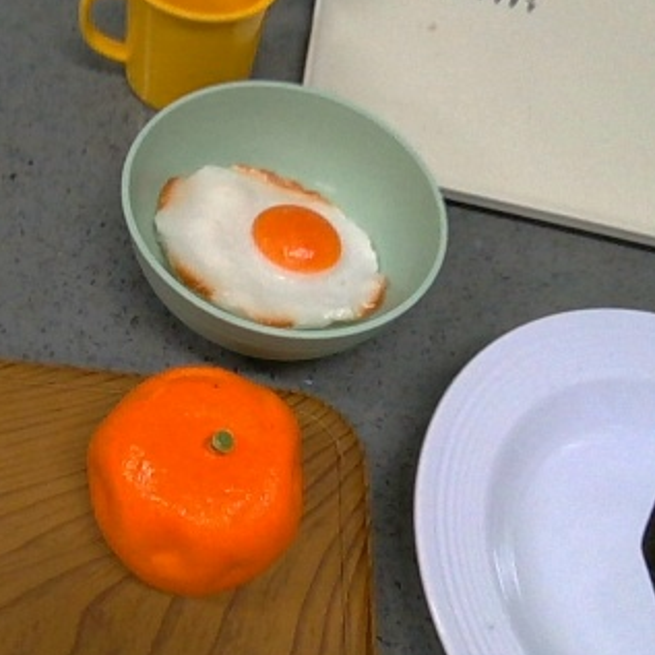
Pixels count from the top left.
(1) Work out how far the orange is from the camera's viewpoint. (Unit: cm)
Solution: 25.4 centimeters
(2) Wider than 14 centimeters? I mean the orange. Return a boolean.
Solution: false
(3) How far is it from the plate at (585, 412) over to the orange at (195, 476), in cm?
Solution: 19.2 centimeters
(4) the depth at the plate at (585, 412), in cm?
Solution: 35.1 centimeters
